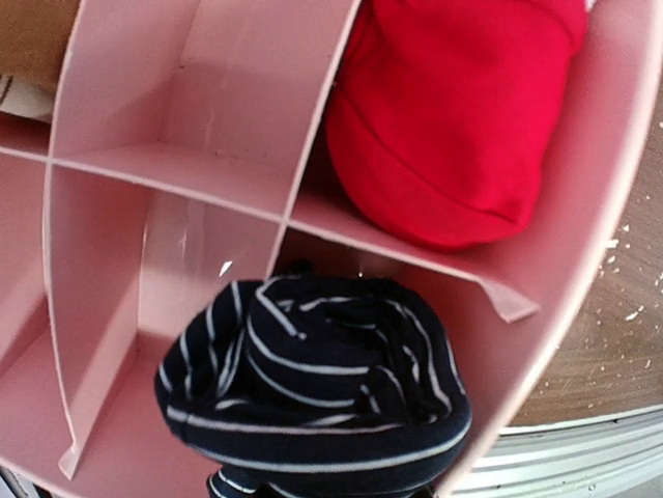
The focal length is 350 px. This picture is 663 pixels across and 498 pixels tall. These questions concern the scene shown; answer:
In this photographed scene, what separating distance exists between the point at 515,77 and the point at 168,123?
12.3cm

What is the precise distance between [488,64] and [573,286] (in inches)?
1.89

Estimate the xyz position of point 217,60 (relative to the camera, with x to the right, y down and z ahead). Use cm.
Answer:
(-4.7, -7.5, 11.2)

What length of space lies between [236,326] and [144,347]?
0.361 ft

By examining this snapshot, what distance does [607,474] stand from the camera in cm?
25.9

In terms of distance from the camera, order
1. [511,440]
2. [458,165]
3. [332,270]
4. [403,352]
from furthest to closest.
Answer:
1. [511,440]
2. [332,270]
3. [403,352]
4. [458,165]

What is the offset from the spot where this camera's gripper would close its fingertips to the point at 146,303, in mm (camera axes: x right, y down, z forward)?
(-93, -31, 53)

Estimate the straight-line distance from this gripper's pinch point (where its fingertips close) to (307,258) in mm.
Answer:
74

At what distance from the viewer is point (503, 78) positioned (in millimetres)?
51

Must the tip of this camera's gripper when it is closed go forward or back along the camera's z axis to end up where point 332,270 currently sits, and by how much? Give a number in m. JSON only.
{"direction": "forward", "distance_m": 0.052}

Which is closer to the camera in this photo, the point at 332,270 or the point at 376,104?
the point at 376,104

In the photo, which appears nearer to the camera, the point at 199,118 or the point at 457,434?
the point at 457,434

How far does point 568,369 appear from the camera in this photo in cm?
18.4

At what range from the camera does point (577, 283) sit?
63 millimetres

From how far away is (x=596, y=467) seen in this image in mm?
247

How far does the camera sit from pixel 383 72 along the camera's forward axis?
0.065 meters

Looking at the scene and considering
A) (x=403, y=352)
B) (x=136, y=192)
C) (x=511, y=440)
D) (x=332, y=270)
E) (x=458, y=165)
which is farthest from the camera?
(x=511, y=440)

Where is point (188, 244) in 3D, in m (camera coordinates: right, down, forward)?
(-0.065, -0.006, 0.137)

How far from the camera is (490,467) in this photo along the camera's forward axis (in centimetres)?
21.3

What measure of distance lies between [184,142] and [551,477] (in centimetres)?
37.0

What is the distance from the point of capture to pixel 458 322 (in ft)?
0.320

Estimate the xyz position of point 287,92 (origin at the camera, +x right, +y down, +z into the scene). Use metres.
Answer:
(-0.020, -0.061, 0.118)

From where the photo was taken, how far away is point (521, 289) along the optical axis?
2.95 inches

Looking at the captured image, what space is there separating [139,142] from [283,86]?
0.186ft

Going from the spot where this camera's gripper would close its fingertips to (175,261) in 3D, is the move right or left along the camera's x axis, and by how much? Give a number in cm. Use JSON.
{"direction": "left", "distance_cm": 7.3}

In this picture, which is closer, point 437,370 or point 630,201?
point 437,370

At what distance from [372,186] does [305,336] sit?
0.035m
